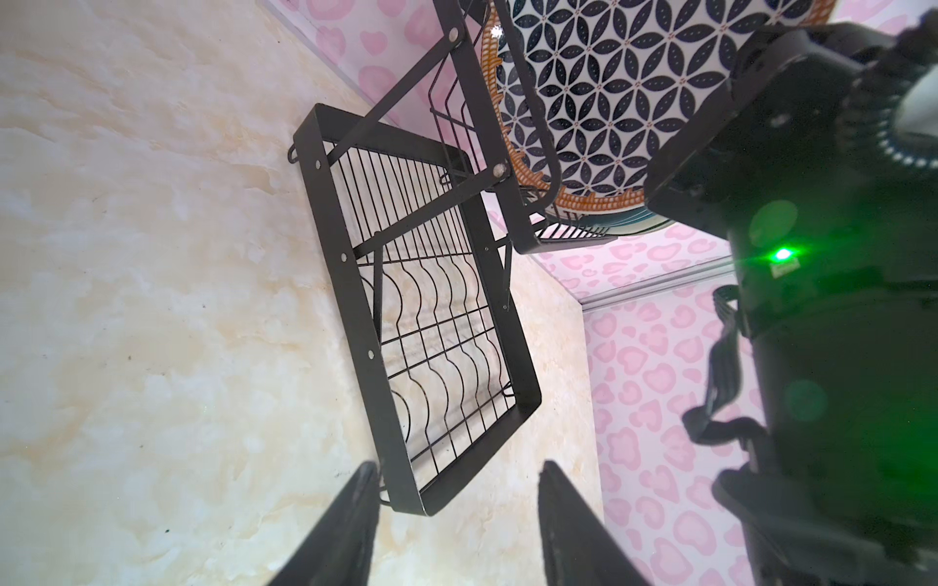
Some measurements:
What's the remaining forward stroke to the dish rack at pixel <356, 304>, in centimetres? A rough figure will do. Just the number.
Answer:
22
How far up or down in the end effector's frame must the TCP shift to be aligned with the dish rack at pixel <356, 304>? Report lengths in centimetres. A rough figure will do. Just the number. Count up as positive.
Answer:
-7
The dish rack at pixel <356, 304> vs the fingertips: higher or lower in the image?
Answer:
higher
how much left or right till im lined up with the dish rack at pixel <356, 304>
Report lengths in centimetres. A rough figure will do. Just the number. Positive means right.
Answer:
-10
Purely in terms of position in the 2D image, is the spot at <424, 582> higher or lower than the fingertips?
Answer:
lower
